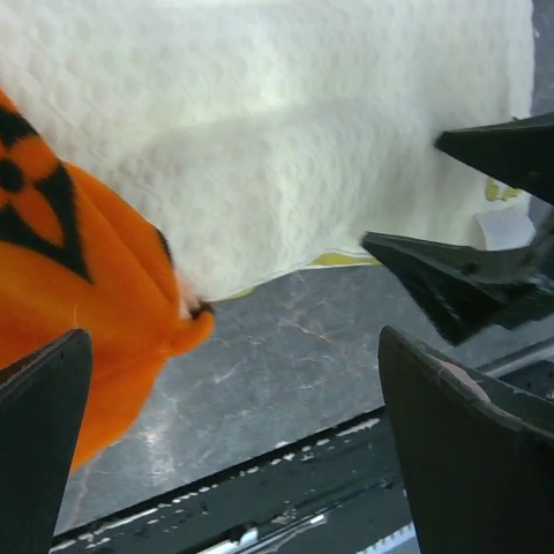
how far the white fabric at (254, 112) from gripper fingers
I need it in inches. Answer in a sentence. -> Measured at the fingertips, my distance to the white fabric at (254, 112) is 6.3 inches.
